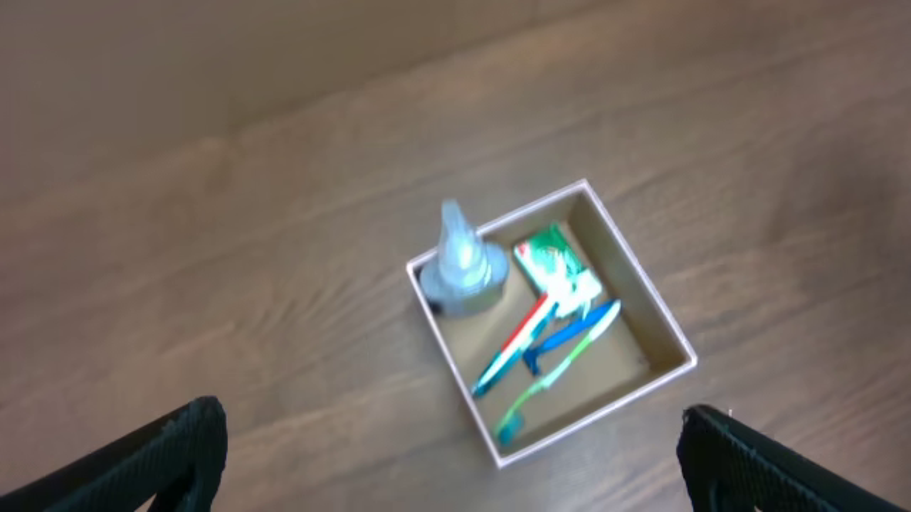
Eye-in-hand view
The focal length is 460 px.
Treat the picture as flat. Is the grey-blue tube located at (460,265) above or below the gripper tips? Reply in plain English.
In the picture, the grey-blue tube located at (460,265) is above the gripper tips.
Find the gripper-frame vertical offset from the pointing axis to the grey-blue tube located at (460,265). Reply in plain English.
In the gripper's own frame, the vertical correction needed to align with the grey-blue tube located at (460,265) is 9 centimetres down.
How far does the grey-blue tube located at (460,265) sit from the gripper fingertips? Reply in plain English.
Measured at the fingertips, my distance to the grey-blue tube located at (460,265) is 27 centimetres.
